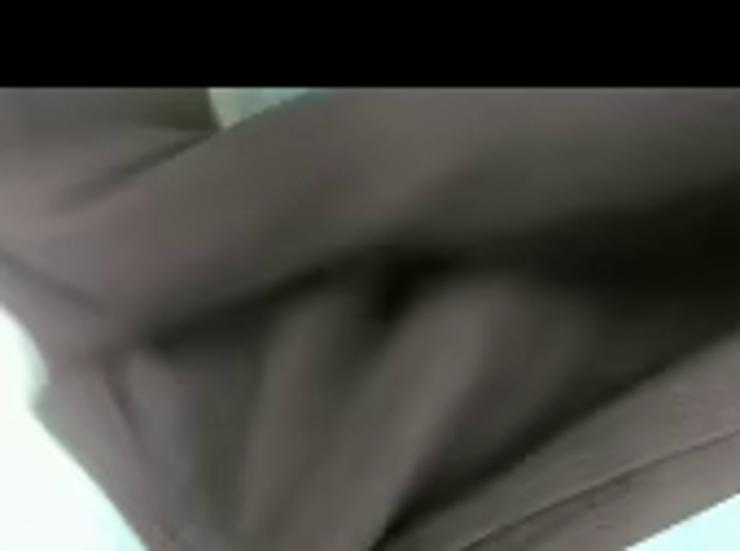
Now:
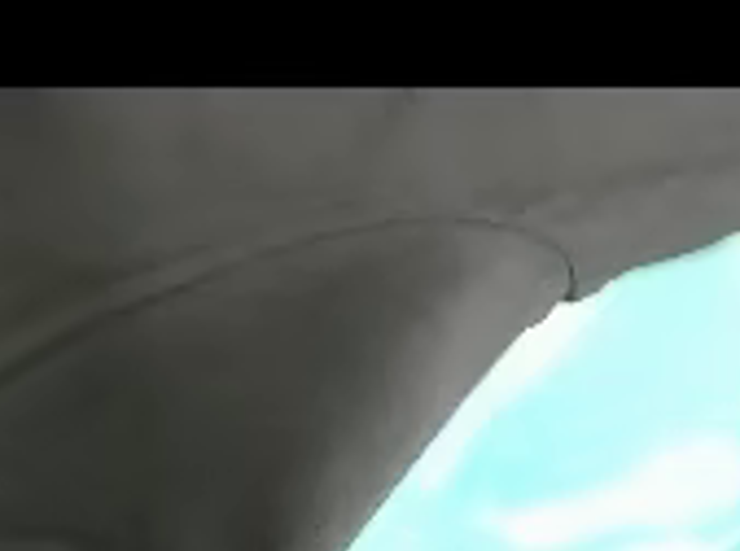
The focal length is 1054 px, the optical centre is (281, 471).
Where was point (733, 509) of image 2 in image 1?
out of view
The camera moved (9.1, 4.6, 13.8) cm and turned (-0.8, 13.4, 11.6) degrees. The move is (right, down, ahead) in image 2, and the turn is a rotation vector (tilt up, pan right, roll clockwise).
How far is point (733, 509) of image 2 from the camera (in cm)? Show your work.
Match in image 1: out of view, so can't triangulate
Depth ≈ 44.8 cm
